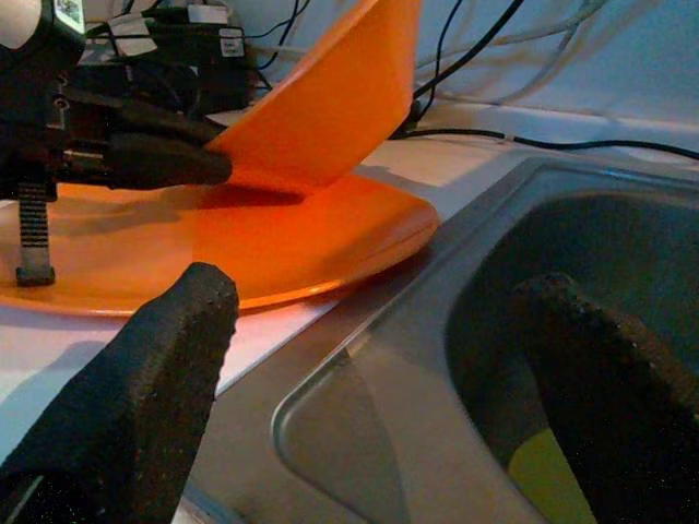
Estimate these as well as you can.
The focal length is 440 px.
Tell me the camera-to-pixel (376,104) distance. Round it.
around 25 centimeters
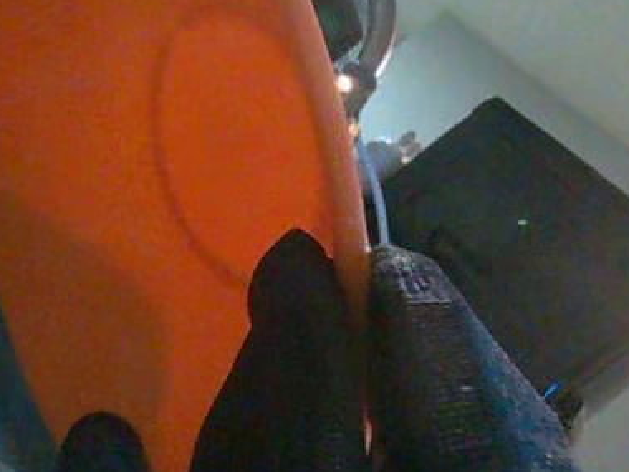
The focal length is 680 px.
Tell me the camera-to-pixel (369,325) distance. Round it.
around 8 centimeters
